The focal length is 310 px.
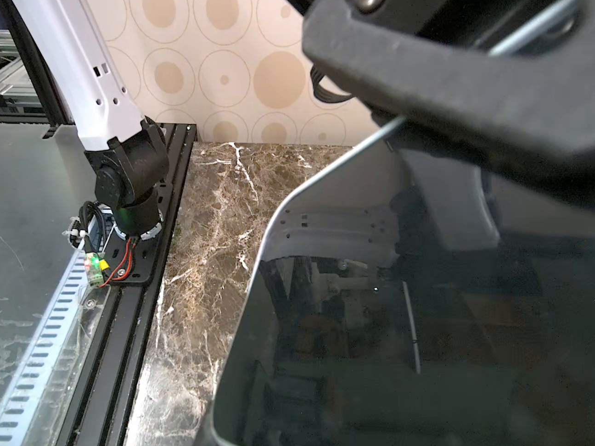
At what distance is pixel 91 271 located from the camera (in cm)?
34.7

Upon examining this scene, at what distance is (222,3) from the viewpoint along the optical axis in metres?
0.547

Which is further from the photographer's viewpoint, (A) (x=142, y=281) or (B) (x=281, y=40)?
(B) (x=281, y=40)

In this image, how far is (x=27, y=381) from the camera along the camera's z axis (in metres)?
0.270

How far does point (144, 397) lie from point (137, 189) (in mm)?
213

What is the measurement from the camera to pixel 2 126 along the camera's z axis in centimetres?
56.4

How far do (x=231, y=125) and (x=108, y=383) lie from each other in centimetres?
53.7

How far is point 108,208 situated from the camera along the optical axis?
0.383 meters

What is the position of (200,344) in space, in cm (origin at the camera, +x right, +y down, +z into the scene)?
(-11.3, 13.2, 33.6)

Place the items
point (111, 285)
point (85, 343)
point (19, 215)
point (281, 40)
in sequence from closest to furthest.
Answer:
1. point (85, 343)
2. point (111, 285)
3. point (19, 215)
4. point (281, 40)

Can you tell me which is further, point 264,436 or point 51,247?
point 51,247

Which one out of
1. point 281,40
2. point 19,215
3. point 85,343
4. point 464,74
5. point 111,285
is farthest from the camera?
point 281,40

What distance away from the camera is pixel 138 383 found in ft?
0.967

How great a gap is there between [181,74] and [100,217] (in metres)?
0.355

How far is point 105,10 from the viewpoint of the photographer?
0.525 meters

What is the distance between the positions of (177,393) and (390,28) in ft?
1.097

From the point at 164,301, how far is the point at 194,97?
43.9 cm

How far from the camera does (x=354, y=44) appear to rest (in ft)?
0.249

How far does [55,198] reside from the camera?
449mm

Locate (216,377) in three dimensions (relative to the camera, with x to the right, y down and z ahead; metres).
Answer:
(-0.089, 0.157, 0.316)

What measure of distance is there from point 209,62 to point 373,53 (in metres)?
0.621

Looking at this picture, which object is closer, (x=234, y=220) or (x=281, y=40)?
(x=234, y=220)

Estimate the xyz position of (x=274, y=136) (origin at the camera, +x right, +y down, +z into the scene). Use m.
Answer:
(-0.057, -0.182, 0.712)
